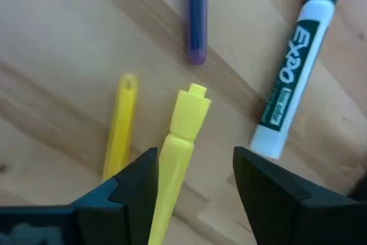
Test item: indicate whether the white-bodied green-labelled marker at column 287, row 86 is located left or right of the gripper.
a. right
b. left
a. right
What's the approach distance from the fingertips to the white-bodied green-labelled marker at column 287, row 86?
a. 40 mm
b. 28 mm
a. 40 mm
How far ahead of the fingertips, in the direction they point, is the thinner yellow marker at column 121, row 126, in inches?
0.7 in
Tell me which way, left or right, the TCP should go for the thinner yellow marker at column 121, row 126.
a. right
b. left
b. left
